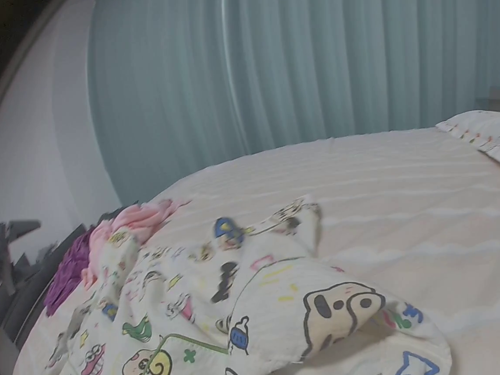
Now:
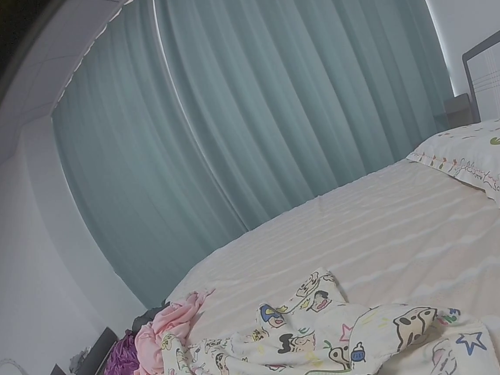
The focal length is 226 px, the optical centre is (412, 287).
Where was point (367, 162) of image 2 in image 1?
[392, 120]
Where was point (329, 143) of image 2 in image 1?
[359, 89]
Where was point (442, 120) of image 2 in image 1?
[483, 104]
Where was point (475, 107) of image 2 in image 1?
out of view
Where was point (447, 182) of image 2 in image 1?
[476, 155]
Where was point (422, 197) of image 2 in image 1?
[444, 161]
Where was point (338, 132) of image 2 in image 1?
[373, 81]
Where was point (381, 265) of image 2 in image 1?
[380, 209]
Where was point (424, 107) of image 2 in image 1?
[469, 85]
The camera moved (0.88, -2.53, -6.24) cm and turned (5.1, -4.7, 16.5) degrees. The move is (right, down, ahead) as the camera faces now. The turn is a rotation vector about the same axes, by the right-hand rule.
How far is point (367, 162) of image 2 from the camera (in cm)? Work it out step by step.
In image 1: (392, 120)
Lens distortion: too large to triangulate
Depth by eye ≈ 134.4 cm
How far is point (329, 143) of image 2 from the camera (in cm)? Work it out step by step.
In image 1: (359, 89)
Lens distortion: too large to triangulate
Depth by eye ≈ 121.8 cm
